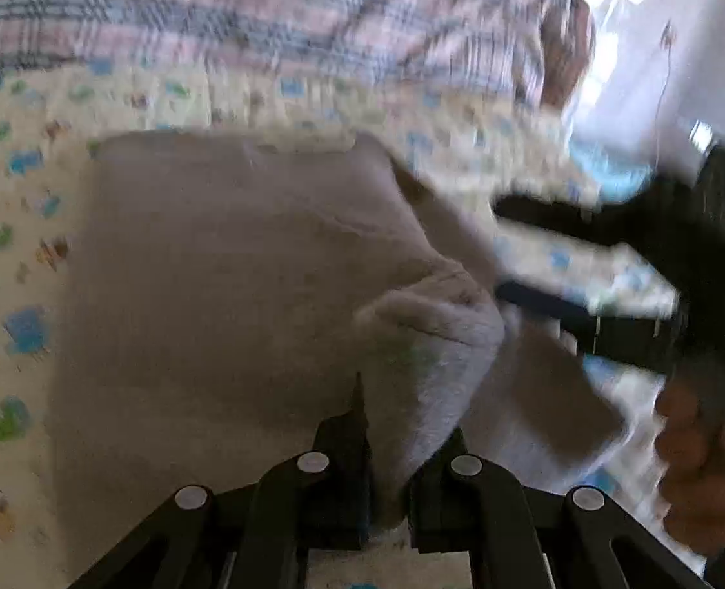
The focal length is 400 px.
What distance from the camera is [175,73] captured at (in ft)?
1.221

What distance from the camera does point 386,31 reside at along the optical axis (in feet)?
1.548

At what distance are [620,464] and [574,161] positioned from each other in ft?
2.035

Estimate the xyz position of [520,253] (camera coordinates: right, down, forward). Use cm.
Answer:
(15.9, -4.1, 37.8)

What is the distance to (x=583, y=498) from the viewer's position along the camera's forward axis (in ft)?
0.195

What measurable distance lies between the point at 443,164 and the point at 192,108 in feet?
0.944

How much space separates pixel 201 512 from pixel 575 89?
87.4 centimetres

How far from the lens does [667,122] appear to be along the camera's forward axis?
4.120 ft

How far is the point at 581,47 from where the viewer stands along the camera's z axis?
595 mm

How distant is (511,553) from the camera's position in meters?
0.048

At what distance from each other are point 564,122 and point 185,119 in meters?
0.731

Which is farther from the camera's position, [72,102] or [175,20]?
[175,20]

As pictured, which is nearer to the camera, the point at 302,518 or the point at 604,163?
the point at 302,518

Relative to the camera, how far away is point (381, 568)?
142 millimetres

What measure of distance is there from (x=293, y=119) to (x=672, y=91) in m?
1.696

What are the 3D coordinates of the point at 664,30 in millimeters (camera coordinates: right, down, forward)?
(1106, -983, 907)

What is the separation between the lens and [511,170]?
50.6cm

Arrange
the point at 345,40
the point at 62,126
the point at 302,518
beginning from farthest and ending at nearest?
1. the point at 345,40
2. the point at 62,126
3. the point at 302,518

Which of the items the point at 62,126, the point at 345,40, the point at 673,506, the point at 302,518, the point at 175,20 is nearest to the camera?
the point at 302,518

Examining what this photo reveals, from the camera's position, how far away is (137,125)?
314 mm

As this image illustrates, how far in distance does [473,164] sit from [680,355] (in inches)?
14.92

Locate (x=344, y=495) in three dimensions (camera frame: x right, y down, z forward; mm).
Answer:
(-4, 39, 70)

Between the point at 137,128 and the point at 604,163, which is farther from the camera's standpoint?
the point at 604,163
